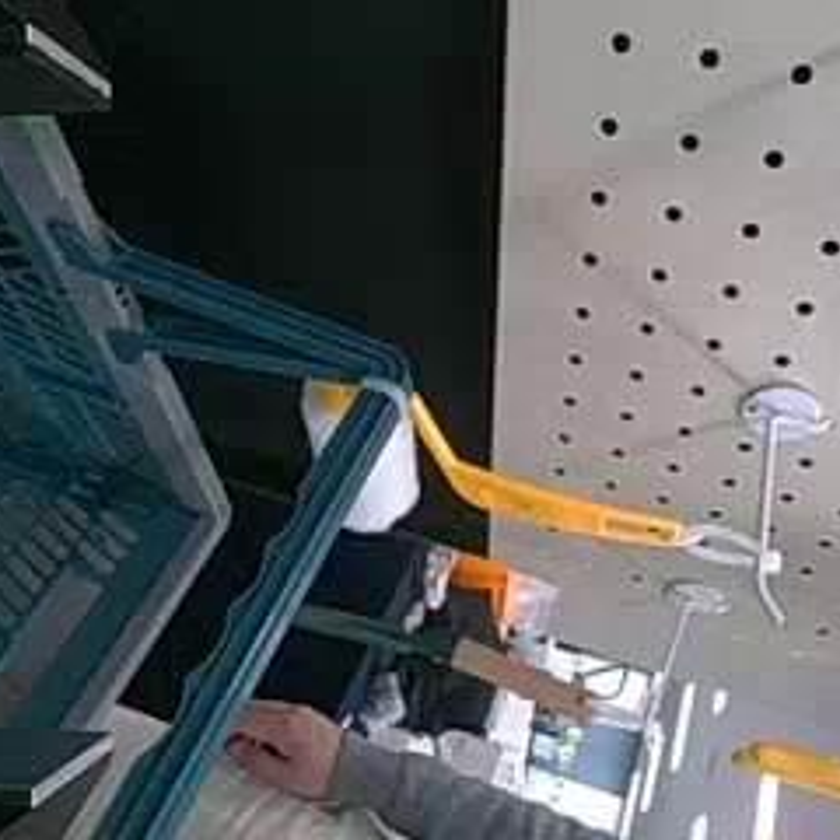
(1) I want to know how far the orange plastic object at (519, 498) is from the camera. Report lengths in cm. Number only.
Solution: 30.5
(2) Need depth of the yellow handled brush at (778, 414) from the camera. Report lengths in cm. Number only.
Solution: 33.7
